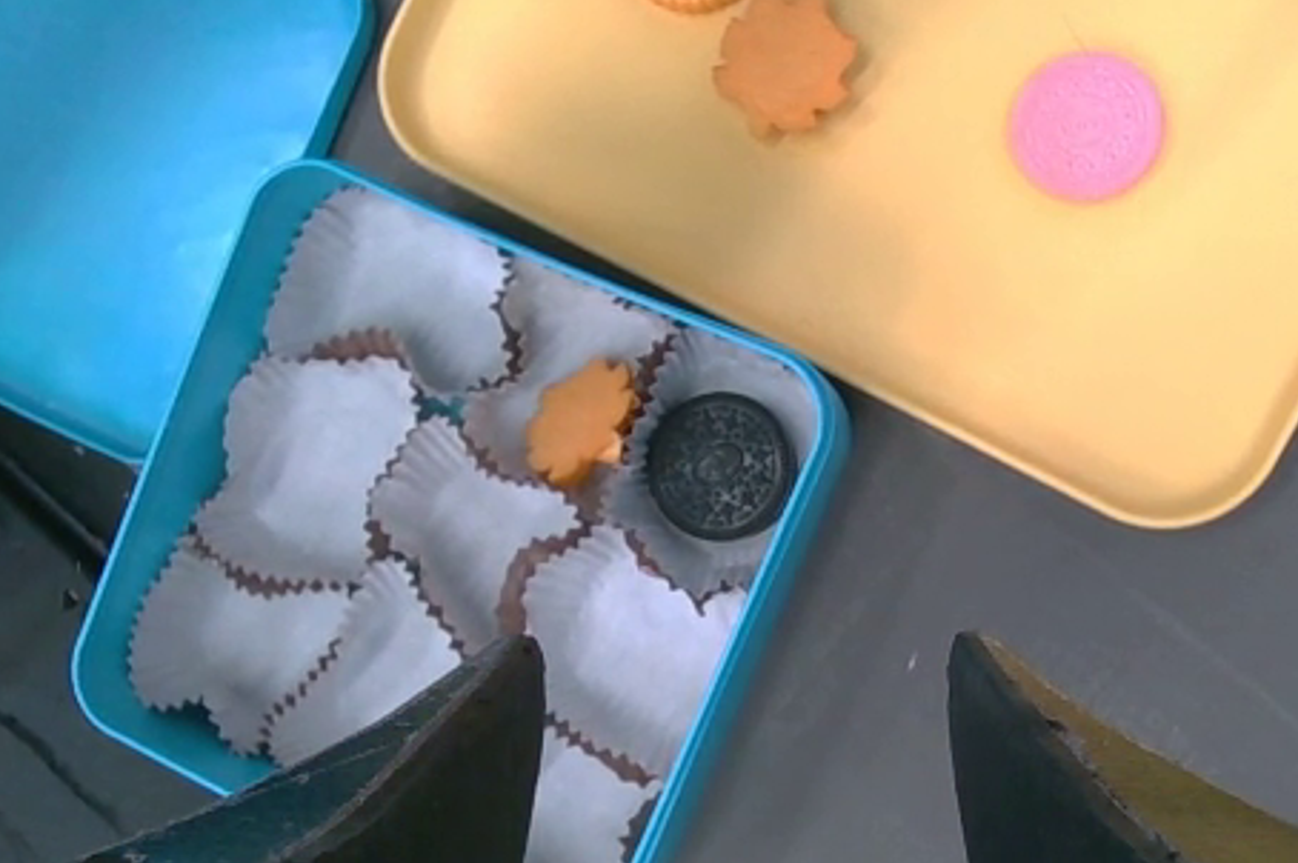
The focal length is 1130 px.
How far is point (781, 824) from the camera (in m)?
0.351
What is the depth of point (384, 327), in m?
0.357
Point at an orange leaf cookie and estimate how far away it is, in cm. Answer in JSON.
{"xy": [787, 55], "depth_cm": 33.6}
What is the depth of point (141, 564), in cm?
34.3
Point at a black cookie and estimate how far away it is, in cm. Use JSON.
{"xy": [719, 461], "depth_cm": 34.0}
